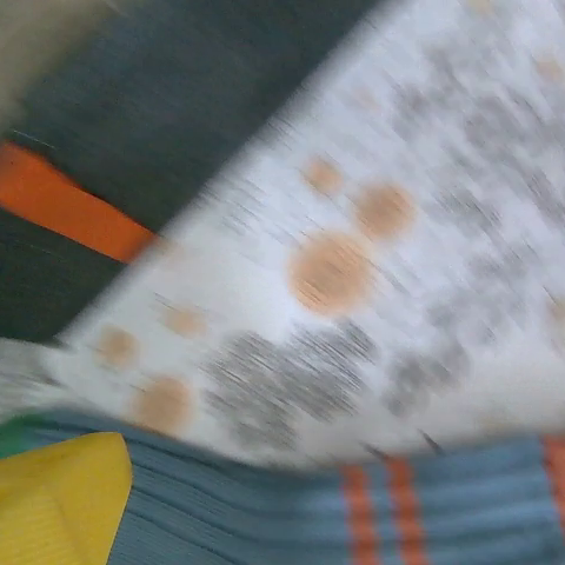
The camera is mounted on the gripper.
The sock at (320, 512), left of the hand or right of it?

left

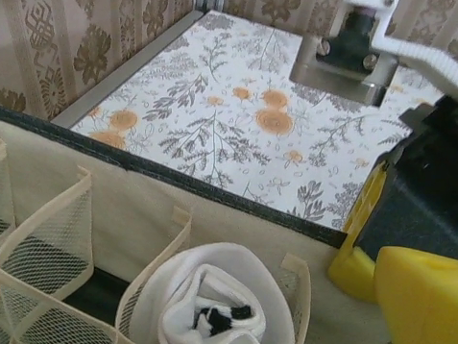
The rolled white sock at (209, 310), left of the hand or right of it?

right

